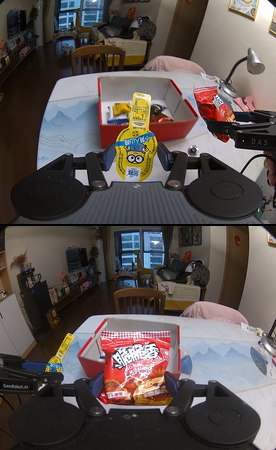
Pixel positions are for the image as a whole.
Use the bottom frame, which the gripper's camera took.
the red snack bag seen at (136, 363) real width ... 68 millimeters.
